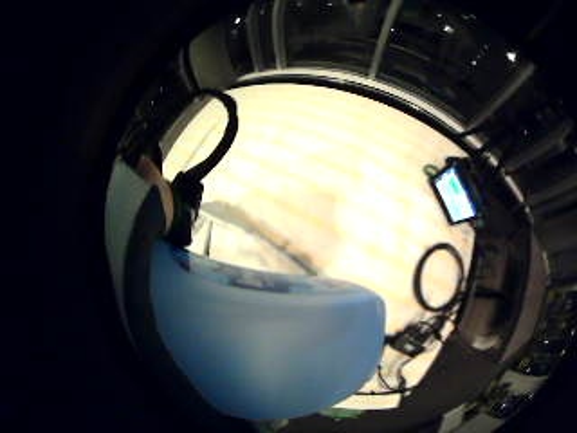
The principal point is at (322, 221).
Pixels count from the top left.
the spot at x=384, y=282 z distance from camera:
0.236 m
